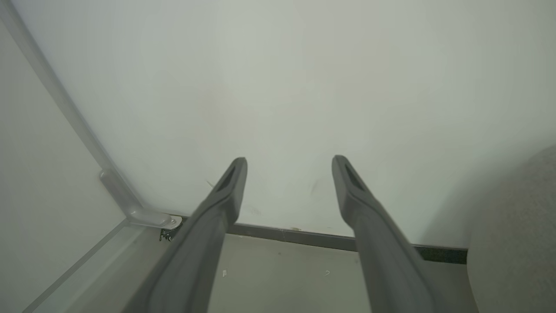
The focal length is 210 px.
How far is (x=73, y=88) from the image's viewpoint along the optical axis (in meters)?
0.51

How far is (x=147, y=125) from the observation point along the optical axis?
0.49 meters

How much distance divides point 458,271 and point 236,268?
1.584ft

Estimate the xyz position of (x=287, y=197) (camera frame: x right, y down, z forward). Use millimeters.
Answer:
(22, 96, 479)

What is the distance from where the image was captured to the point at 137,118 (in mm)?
489

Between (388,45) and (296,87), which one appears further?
(296,87)

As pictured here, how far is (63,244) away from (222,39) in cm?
64.1

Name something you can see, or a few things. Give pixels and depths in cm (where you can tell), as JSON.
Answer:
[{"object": "seat", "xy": [517, 238]}, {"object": "pale wall", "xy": [278, 78], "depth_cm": 33.2}, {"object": "dark skirting", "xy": [304, 237], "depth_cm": 53.3}]

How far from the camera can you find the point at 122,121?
51.1cm

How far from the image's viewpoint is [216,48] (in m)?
0.34

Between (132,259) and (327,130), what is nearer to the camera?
(327,130)

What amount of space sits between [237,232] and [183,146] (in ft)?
0.95

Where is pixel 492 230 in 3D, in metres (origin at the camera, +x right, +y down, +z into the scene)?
(0.269, 0.095, 0.256)

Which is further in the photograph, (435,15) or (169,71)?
(169,71)

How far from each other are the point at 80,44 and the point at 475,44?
664 mm

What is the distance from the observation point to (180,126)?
0.46 m

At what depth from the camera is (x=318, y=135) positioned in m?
0.36

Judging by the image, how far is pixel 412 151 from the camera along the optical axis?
32.7 centimetres
